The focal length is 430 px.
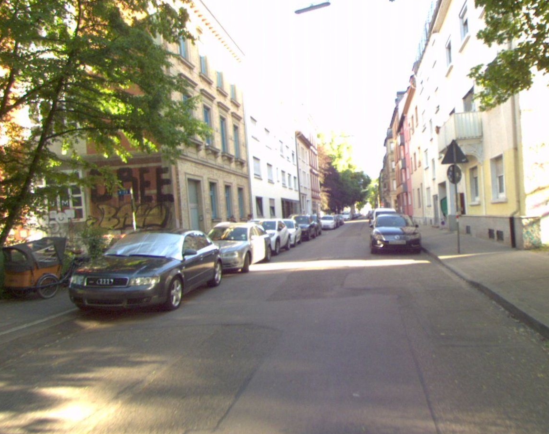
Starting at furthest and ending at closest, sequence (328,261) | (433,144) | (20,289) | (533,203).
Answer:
(433,144) → (328,261) → (533,203) → (20,289)

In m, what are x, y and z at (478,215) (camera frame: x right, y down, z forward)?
(8.48, -0.08, 16.88)

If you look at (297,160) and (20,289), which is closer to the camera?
(20,289)

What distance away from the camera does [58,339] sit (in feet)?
23.8

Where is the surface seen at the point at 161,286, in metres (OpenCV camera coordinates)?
(-1.87, 1.22, 7.89)

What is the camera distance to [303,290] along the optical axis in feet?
31.7

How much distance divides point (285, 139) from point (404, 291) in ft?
110

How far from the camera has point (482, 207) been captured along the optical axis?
1609 cm

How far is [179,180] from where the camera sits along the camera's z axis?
18.2m

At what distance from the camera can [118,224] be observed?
18536 mm

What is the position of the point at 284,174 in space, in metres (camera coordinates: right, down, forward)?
(1.21, -3.89, 40.18)

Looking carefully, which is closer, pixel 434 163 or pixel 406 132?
pixel 434 163

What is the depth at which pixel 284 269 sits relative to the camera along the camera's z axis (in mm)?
13826

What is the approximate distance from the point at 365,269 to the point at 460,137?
685 cm

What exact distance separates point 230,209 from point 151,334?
17946 mm

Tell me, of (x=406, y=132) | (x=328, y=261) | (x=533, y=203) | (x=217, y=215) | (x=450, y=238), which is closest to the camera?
(x=533, y=203)

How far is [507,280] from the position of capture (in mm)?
8742

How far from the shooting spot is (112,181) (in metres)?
16.0

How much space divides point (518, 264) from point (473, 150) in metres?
6.64

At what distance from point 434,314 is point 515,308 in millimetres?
1274

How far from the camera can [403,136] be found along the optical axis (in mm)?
46735

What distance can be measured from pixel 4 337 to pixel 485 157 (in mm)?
14982

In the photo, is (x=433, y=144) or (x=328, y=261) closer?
(x=328, y=261)
